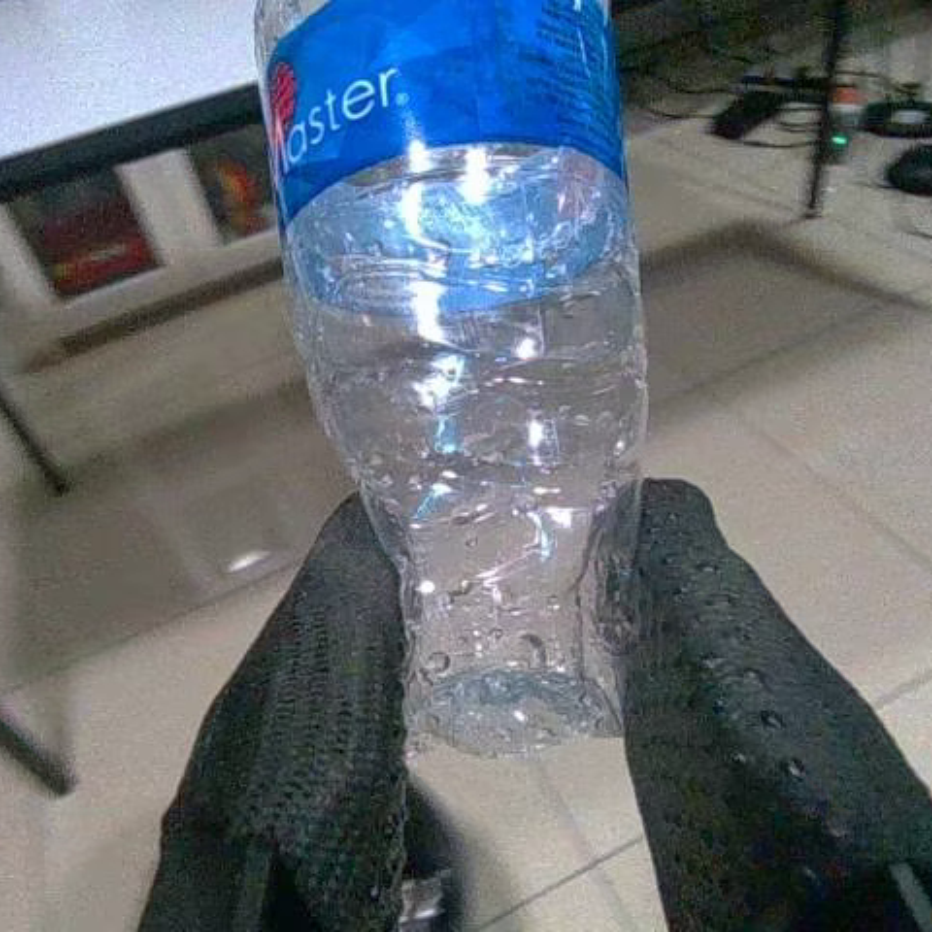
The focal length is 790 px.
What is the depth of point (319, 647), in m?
0.07
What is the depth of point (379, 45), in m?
0.08
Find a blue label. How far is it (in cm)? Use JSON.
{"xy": [375, 76], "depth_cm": 8.0}
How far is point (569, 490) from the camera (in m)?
0.08
